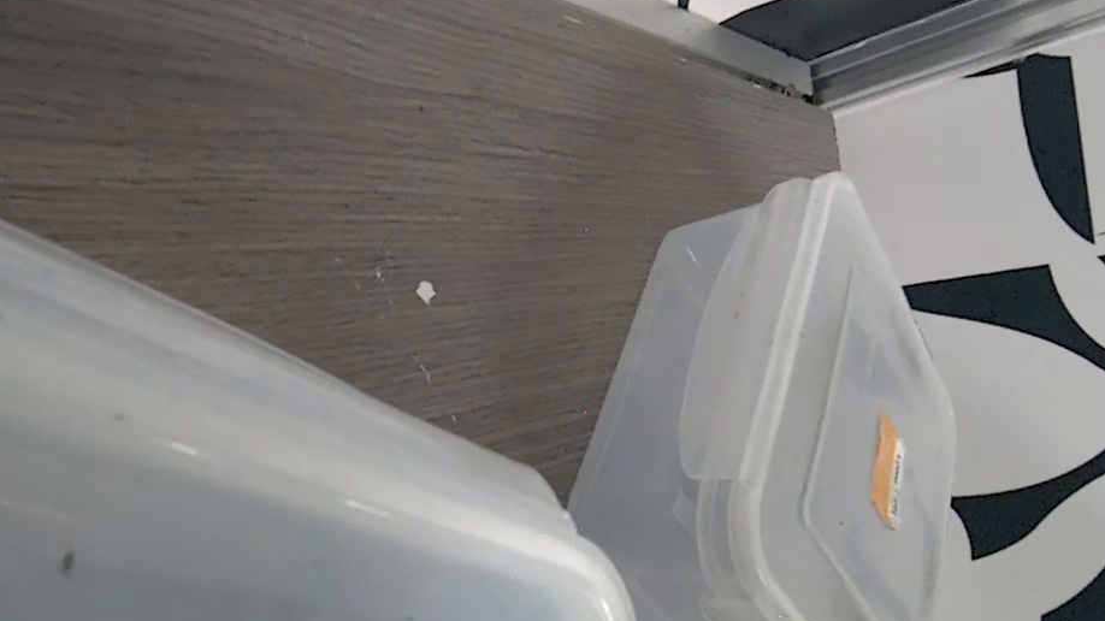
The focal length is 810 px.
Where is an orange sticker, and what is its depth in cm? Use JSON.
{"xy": [887, 432], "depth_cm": 32.3}
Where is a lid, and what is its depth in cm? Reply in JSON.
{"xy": [815, 397], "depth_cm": 28.3}
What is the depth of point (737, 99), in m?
0.445
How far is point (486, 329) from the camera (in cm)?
28.8
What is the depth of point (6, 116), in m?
0.183
